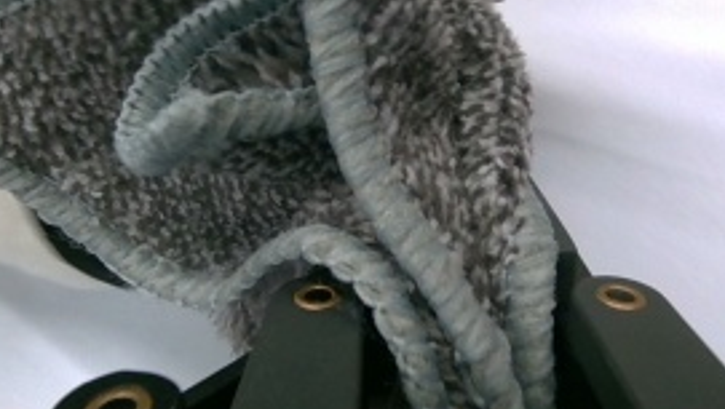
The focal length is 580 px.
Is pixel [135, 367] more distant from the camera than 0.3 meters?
no

